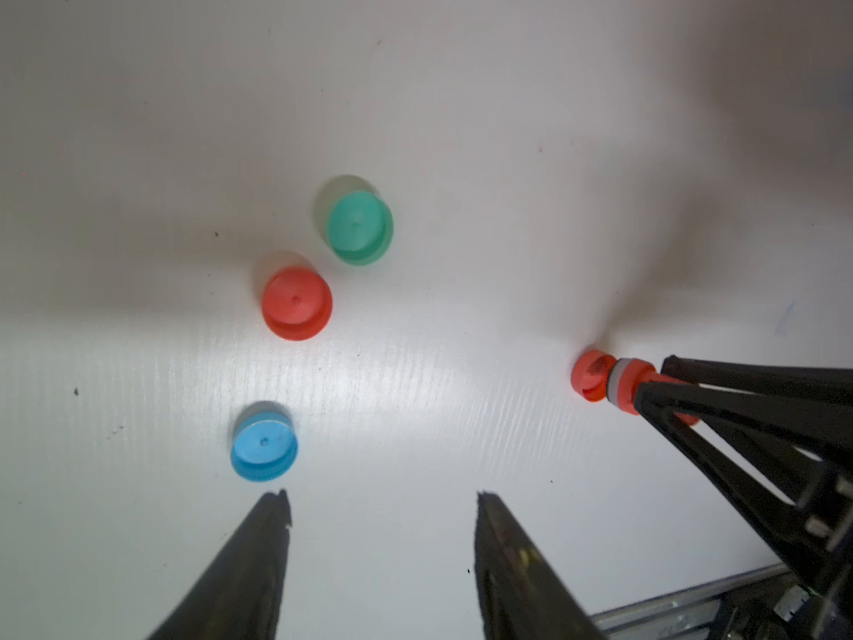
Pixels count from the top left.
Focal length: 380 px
(1) How long is a straight line from the fingertips to the loose blue cap at (x=263, y=442)?
A: 313mm
B: 39mm
C: 79mm
D: 157mm
Solution: C: 79mm
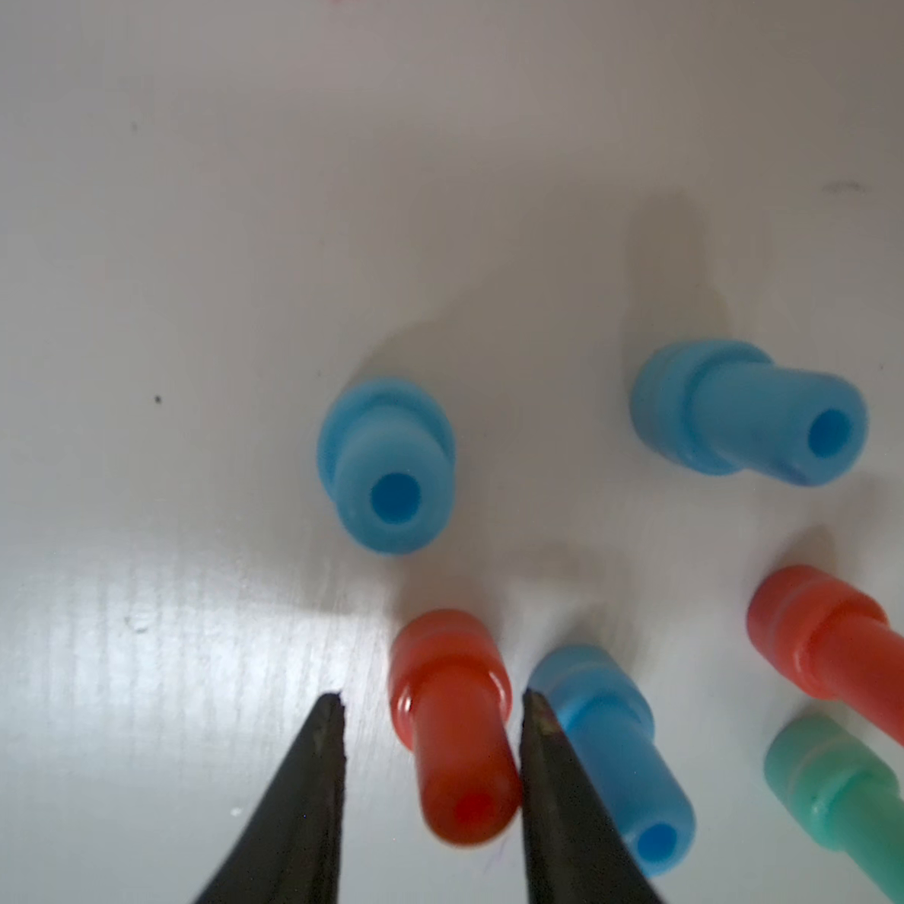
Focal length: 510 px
(2) How long is a straight line from the fingertips to the blue stamp at (x=608, y=750)?
A: 93mm
B: 36mm
C: 58mm
D: 22mm
Solution: B: 36mm
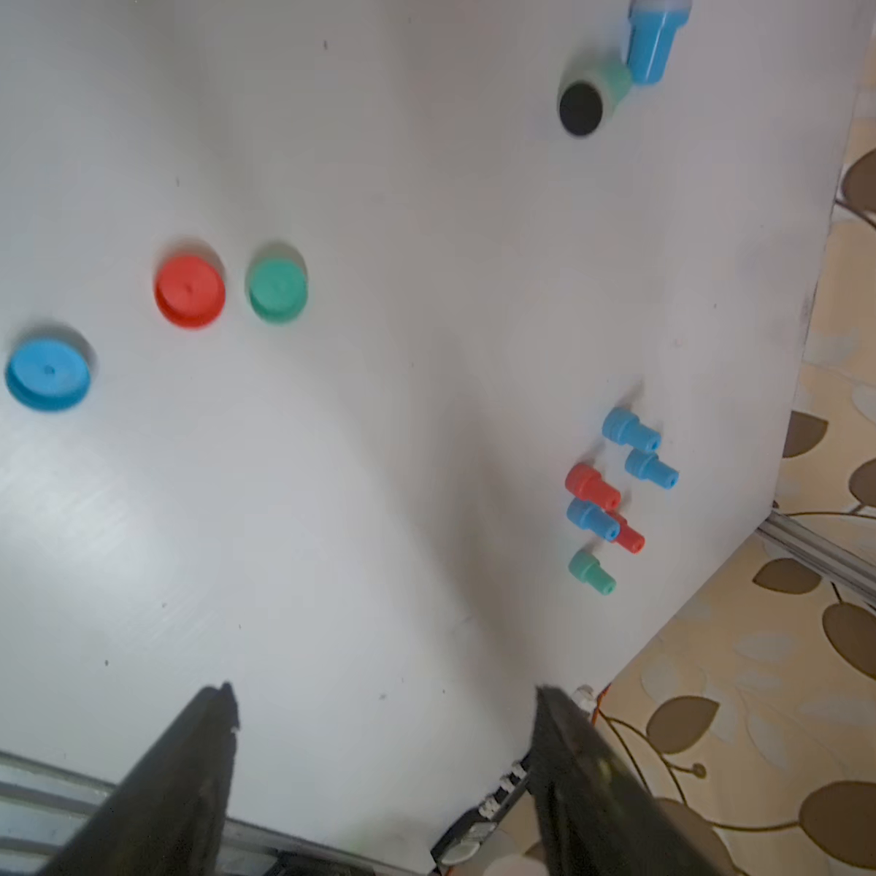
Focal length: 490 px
(3) How long is a straight line from the fingertips to the green cap at (x=278, y=288)?
A: 292mm
B: 98mm
C: 57mm
D: 169mm
Solution: D: 169mm
